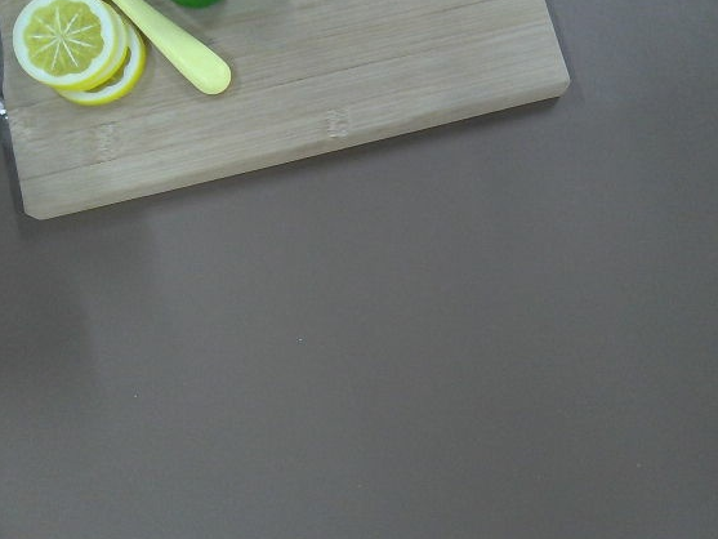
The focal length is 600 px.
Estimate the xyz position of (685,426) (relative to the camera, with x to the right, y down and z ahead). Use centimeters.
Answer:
(19.1, 9.2, 34.5)

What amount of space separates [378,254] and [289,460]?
13.0 cm

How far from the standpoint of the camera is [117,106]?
35.6 cm

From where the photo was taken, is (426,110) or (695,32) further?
(695,32)

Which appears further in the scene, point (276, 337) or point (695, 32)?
point (695, 32)

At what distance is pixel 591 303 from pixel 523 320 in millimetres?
42

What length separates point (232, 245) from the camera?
1.178ft

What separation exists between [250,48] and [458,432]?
0.26 metres

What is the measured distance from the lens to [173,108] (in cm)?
35.7

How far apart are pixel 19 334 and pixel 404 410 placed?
0.23 meters

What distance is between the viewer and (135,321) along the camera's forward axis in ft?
1.15

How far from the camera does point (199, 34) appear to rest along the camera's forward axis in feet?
1.19

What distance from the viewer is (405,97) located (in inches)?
14.19

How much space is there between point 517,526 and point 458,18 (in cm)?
30.2

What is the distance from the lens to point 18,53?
0.34m

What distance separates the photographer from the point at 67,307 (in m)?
0.35

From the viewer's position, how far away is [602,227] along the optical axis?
0.36 metres

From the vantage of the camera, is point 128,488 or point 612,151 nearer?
point 128,488

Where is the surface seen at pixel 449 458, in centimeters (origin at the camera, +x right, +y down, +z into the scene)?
(5.2, 10.9, 34.1)

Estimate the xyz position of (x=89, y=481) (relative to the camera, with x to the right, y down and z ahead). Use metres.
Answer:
(-0.152, 0.120, 0.337)

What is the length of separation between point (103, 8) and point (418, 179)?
0.20m
